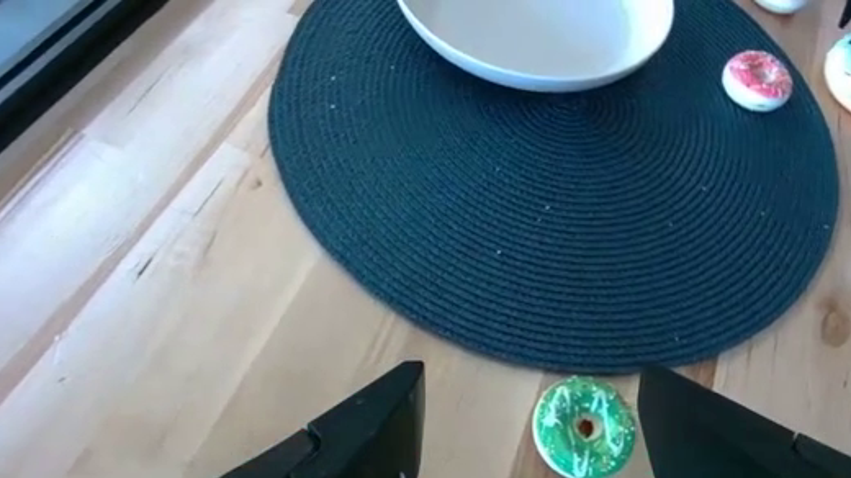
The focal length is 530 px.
(1) Depth check: which is nearer the camera, the small green donut at 583,424 or the pink donut at 758,81?
Solution: The small green donut.
(2) How about the small green donut at 583,424, does it exceed 0.02 meters across? True or false?
Solution: True.
(3) How wide does the pink donut at 758,81 measure?
Solution: 0.049 meters.
